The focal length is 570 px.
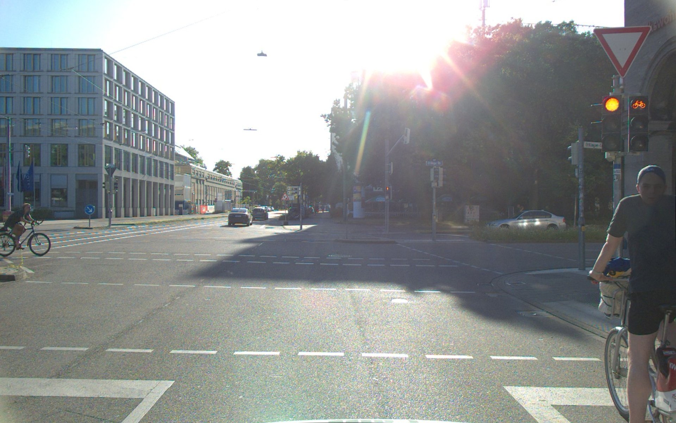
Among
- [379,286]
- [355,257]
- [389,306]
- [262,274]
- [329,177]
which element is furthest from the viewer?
[329,177]

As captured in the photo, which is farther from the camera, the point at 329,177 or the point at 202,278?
the point at 329,177

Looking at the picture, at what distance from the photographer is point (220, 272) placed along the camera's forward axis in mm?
13565

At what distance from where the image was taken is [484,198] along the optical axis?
7360 cm

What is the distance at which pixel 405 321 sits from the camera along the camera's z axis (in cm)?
811

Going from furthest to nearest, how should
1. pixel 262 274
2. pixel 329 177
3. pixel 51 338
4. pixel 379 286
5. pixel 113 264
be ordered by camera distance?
pixel 329 177 > pixel 113 264 > pixel 262 274 > pixel 379 286 > pixel 51 338

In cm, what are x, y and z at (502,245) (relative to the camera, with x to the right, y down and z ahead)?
(644, 144, 2301)

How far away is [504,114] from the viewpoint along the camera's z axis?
43.4 metres

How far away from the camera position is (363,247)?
2171 cm

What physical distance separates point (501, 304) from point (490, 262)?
23.9 ft

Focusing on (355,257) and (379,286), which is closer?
(379,286)

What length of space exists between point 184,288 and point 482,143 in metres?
34.7

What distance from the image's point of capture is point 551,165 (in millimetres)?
42889

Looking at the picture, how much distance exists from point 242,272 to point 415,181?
32.2 m

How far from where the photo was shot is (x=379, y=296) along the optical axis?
34.1 feet

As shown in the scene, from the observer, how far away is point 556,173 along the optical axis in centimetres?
4184

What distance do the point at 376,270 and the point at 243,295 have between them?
538 centimetres

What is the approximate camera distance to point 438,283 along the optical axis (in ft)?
40.9

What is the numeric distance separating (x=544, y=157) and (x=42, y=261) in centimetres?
3691

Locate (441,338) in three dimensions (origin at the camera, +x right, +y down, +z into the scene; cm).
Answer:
(122, 155, 710)

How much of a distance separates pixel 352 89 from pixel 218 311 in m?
44.0

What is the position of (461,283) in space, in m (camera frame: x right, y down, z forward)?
(2.63, 1.60, 12.70)

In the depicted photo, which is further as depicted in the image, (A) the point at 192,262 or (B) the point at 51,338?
(A) the point at 192,262
